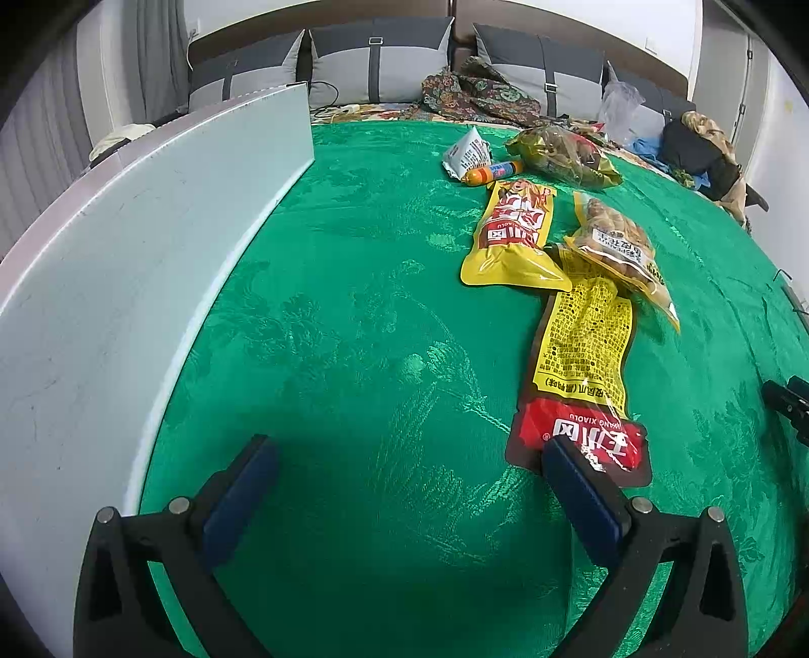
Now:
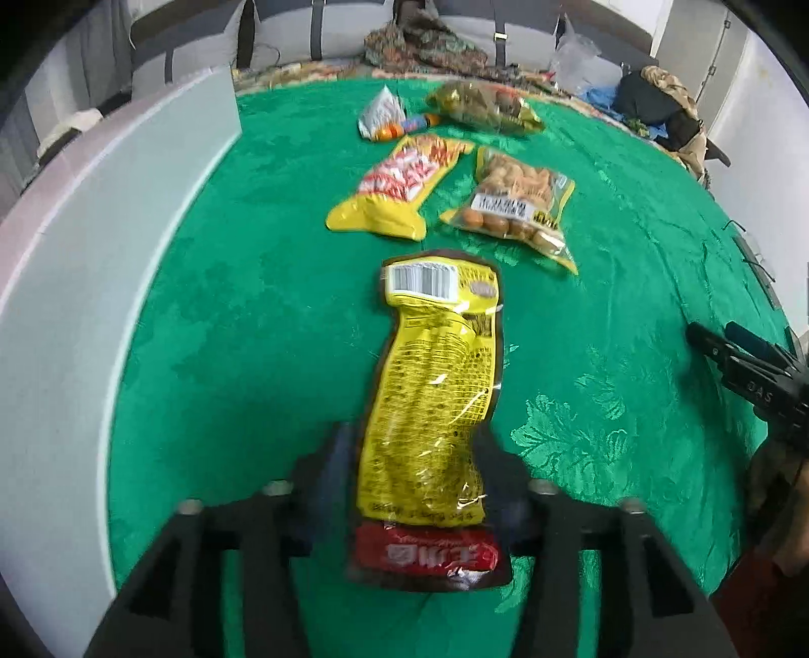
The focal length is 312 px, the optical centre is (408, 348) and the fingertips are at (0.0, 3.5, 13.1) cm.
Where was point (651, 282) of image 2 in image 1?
[731, 342]
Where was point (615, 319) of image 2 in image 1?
[710, 382]
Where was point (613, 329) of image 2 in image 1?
[709, 392]
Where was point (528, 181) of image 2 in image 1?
[631, 236]
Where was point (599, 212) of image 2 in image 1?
[681, 271]
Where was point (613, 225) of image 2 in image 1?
[694, 285]
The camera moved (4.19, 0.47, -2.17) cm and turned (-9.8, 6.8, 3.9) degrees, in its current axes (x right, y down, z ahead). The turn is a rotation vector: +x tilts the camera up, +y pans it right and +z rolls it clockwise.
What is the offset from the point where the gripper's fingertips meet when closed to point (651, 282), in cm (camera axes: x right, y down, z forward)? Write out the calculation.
Match in image 1: (731, 342)
Lens distortion: too large to triangulate
Estimated depth ≈ 19.4 cm
Right of the camera ≈ 19.9 cm
Down from the camera ≈ -5.4 cm
Offset = (right, down, depth) − fingertips = (19.9, -5.4, 19.4) − (0.0, 3.5, 13.1) = (19.9, -8.9, 6.3) cm
Between the fingers? no
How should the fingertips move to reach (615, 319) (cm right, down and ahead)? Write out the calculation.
Match in image 1: (710, 382)
Lens distortion: too large to triangulate
Estimated depth ≈ 17.1 cm
Right of the camera ≈ 13.5 cm
Down from the camera ≈ -1.9 cm
Offset = (right, down, depth) − fingertips = (13.5, -1.9, 17.1) − (0.0, 3.5, 13.1) = (13.5, -5.4, 4.0) cm
Between the fingers? no
